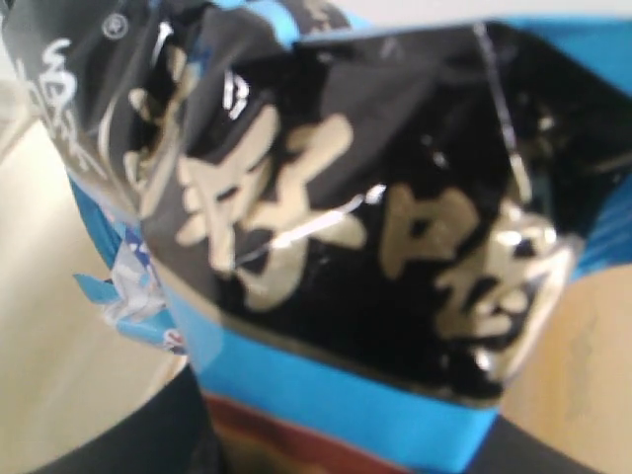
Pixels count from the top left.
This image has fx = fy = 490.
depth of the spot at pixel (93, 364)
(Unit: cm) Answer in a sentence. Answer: The range from the camera to the spot at pixel (93, 364) is 37.6 cm.
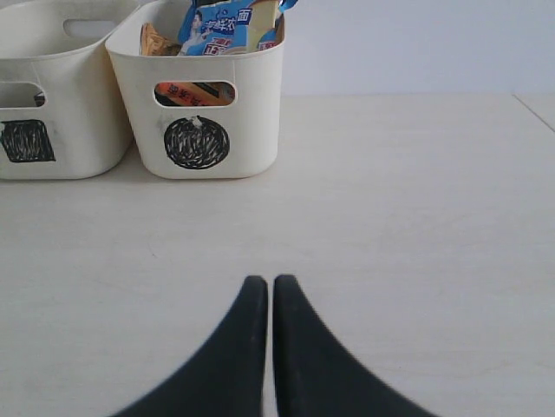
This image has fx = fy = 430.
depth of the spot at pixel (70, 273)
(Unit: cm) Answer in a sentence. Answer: The range from the camera to the spot at pixel (70, 273) is 36.5 cm.
